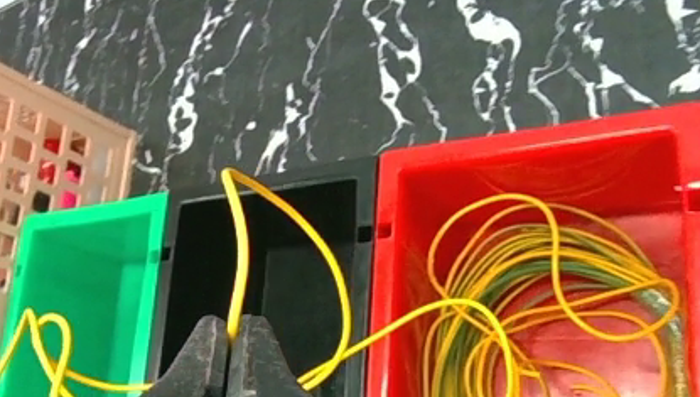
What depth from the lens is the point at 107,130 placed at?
50.0 centimetres

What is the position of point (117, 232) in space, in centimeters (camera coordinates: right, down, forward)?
(-13.4, 1.9, 40.8)

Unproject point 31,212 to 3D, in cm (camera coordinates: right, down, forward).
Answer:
(-19.7, 0.8, 43.3)

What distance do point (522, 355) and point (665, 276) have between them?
0.066m

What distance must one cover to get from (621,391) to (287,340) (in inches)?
6.69

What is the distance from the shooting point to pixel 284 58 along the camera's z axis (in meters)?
0.471

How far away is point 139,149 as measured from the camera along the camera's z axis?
518 mm

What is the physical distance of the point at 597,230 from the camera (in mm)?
327

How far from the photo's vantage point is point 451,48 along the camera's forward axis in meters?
0.409

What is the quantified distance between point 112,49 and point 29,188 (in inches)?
6.92

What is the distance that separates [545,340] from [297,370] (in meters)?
0.131

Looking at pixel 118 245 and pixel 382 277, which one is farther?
pixel 118 245

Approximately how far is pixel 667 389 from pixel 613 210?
0.246 ft

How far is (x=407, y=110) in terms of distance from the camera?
410 millimetres

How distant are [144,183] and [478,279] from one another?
27.1cm

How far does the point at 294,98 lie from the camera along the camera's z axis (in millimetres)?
456

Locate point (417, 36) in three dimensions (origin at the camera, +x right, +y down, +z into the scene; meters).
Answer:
(0.036, -0.090, 0.424)

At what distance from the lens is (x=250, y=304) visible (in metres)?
0.405

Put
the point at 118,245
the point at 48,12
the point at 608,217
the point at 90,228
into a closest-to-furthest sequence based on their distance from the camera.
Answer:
the point at 608,217 → the point at 90,228 → the point at 118,245 → the point at 48,12

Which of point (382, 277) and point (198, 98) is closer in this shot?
point (382, 277)

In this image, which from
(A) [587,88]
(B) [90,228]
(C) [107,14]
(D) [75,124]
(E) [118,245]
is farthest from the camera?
(C) [107,14]

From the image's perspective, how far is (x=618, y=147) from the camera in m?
0.269
